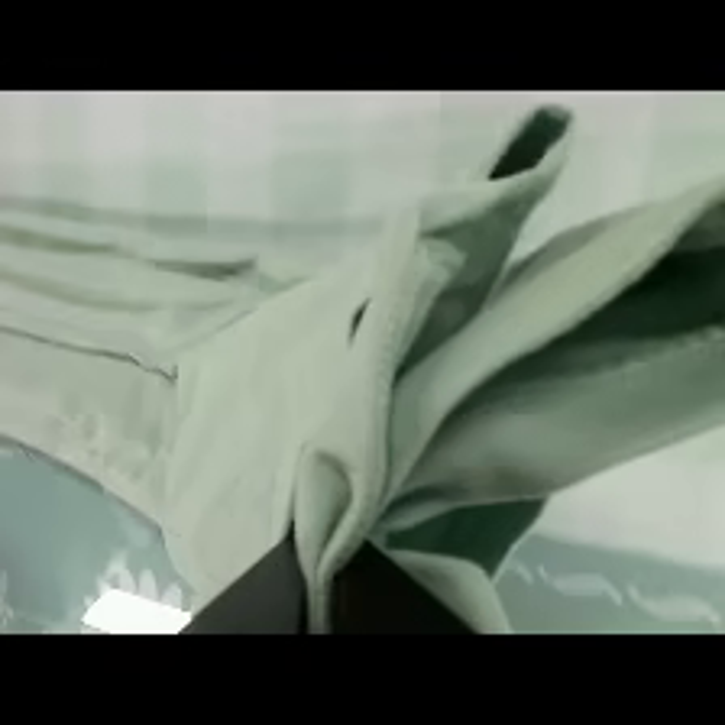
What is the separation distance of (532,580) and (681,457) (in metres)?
0.080

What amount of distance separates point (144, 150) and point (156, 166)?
0.040ft

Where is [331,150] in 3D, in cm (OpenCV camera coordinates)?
(0.8, -11.3, 33.3)

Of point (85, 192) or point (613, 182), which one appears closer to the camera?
point (613, 182)

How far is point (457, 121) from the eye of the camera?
0.989 ft

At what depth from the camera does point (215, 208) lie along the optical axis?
1.219 feet

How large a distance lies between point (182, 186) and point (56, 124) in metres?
0.098

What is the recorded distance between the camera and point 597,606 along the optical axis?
30.4 cm

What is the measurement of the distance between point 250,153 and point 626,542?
0.240m

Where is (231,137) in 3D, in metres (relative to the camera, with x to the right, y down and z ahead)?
(-0.040, -0.128, 0.359)

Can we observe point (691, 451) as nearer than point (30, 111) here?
Yes

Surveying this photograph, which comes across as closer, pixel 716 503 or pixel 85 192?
pixel 716 503

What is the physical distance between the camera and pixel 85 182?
1.355 feet

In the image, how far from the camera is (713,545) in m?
0.278

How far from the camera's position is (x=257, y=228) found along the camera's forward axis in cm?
36.1

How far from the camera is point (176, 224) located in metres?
0.386

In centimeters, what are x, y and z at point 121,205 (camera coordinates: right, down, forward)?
(-10.5, -10.7, 40.3)

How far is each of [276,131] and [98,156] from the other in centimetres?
11.7

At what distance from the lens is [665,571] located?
289 mm

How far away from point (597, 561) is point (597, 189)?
0.147m

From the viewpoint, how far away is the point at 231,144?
360mm
